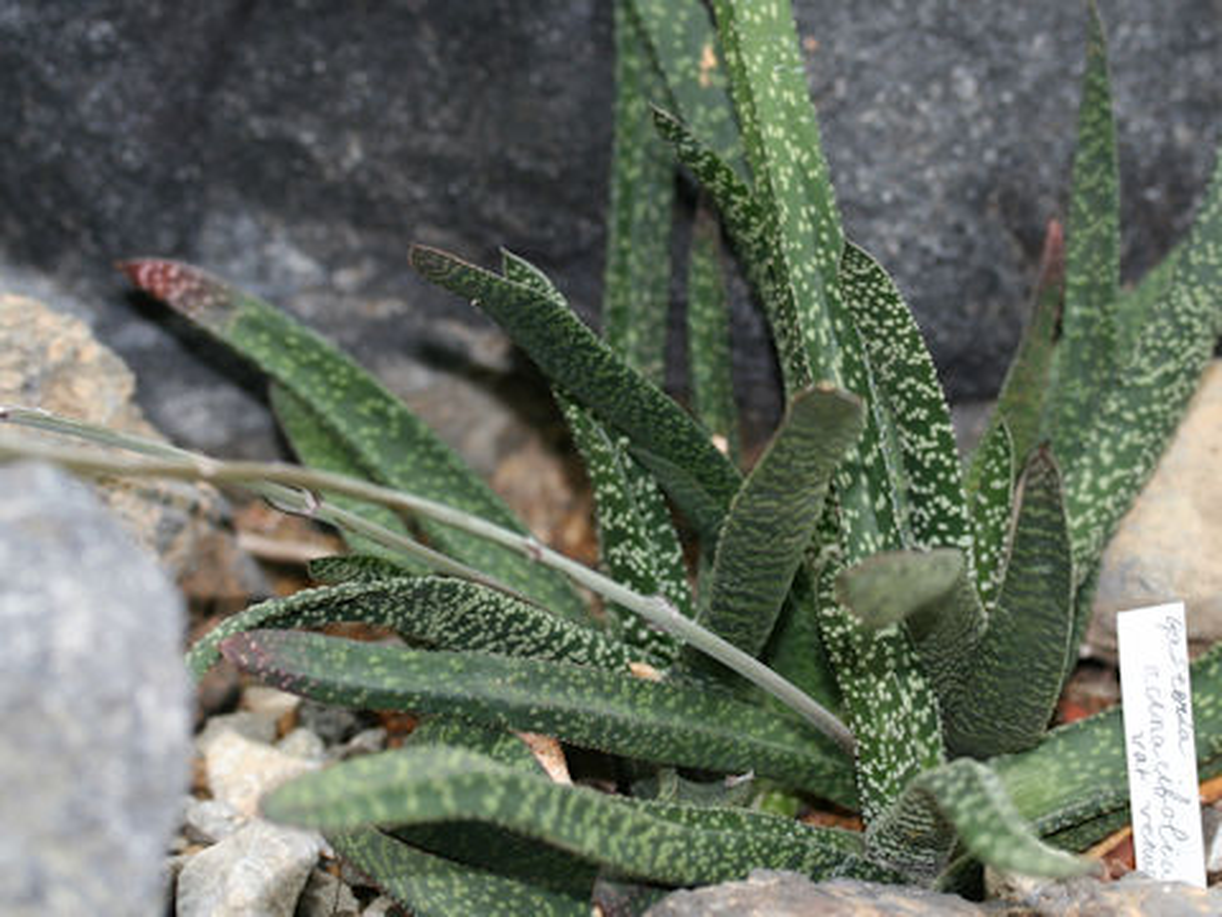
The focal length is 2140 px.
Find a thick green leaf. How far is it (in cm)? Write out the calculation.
Location: (553, 704)
Opposite edges: (222, 648), (843, 760)
Apparent span = √((843 - 222)² + (760 - 648)²) = 631 px
Real span ≈ 14.3 cm
Depth = focal length · real span / apparent span = 2140 · 14.3 / 631 = 48.5 cm
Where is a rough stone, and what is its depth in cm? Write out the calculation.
Location: (248, 770)
Opposite edges: (207, 770), (316, 767)
Apparent span = √((316 - 207)² + (770 - 767)²) = 109 px
Real span ≈ 2.9 cm
Depth = focal length · real span / apparent span = 2140 · 2.9 / 109 = 56.9 cm
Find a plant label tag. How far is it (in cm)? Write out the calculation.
Location: (1162, 742)
Opposite edges: (1149, 610), (1172, 880)
Apparent span = √((1172 - 1149)² + (880 - 610)²) = 271 px
Real span ≈ 6.3 cm
Depth = focal length · real span / apparent span = 2140 · 6.3 / 271 = 49.7 cm
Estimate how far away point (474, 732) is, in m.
0.493
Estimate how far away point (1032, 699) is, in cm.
49.0
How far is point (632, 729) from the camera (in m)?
0.494
